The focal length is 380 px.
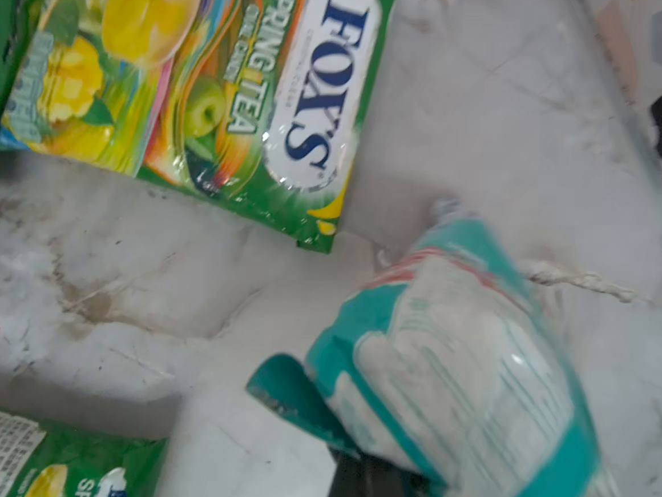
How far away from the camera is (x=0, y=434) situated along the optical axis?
15.8 cm

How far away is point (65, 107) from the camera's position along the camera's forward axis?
0.523ft

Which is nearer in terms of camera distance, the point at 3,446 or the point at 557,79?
the point at 3,446

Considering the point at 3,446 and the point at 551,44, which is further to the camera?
the point at 551,44

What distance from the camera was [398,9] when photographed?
0.644 feet

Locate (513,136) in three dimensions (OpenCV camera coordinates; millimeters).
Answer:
(97, -56, 192)

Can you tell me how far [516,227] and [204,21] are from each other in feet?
0.554

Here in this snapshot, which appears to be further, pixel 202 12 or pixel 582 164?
pixel 582 164

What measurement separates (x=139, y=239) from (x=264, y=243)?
56mm

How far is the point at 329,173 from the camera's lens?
16.8 cm

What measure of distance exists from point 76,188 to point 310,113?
0.113 meters

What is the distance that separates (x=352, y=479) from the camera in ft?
0.255

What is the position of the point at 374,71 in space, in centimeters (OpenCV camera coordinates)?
(2.1, -7.7, 17.3)

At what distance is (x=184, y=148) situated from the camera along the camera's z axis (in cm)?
16.2

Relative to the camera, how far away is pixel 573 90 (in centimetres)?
19.5

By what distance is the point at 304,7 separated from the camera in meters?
0.168

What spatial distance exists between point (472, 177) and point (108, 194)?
17.6cm
